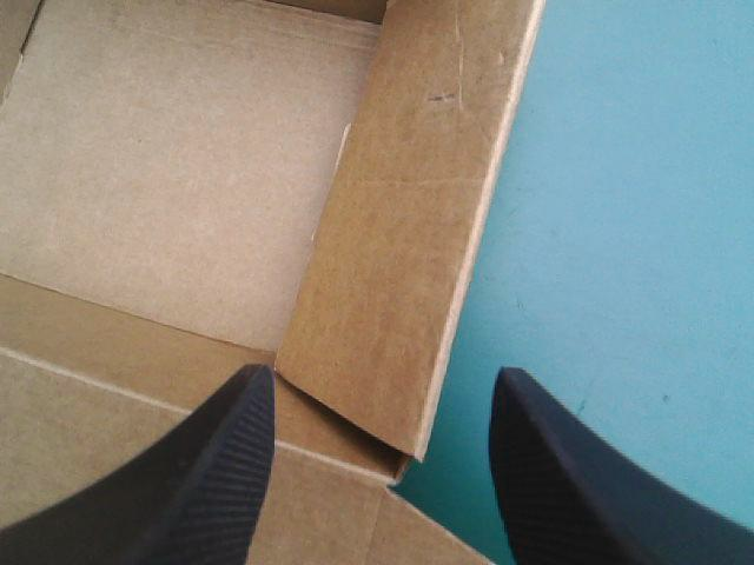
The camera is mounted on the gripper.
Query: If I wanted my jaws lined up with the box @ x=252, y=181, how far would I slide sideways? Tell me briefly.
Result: 66 mm to the left, more or less.
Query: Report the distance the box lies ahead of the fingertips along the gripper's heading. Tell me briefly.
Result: 193 mm from the fingertips.
